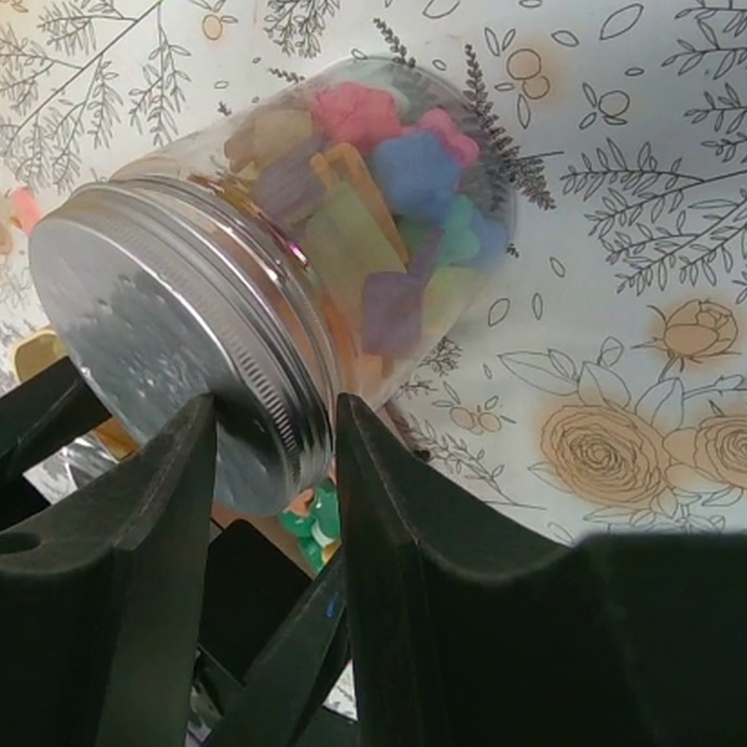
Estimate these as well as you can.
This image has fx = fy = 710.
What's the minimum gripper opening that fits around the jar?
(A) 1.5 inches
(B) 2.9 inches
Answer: (B)
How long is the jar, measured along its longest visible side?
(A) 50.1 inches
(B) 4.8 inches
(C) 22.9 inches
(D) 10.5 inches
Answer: (B)
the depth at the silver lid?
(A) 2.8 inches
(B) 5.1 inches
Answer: (B)
